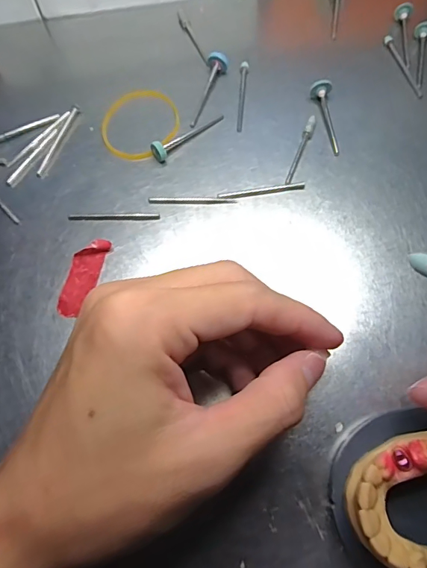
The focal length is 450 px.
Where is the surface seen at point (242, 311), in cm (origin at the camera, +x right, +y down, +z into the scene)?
(0.9, 0.9, 13.8)

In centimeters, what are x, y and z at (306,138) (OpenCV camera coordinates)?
(4.9, -7.6, 23.6)

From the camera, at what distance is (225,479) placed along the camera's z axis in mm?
126

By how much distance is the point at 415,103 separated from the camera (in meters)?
0.247

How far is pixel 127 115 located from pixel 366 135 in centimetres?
12.7

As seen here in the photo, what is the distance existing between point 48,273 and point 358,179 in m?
0.159

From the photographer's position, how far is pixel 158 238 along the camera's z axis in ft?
0.712

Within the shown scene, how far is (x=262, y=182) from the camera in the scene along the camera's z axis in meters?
0.226

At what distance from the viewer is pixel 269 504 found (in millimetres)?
175

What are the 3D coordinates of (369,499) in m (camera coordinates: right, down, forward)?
(0.054, 0.074, 0.146)

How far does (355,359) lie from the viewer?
19.3cm

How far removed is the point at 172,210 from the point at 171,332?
109mm

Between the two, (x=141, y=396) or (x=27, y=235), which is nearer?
(x=141, y=396)

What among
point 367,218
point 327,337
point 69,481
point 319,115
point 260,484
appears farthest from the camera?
point 319,115

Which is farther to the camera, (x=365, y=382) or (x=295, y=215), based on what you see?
(x=295, y=215)

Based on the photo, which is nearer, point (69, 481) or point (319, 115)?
point (69, 481)

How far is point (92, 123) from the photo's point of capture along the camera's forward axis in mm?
244

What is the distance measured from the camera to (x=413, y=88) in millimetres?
250

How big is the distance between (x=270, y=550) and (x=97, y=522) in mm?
85

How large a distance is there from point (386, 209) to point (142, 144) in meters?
0.129

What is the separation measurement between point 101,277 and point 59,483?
0.106 metres

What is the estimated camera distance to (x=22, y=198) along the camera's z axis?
0.748 ft

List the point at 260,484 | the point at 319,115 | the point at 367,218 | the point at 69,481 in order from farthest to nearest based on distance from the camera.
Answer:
the point at 319,115
the point at 367,218
the point at 260,484
the point at 69,481
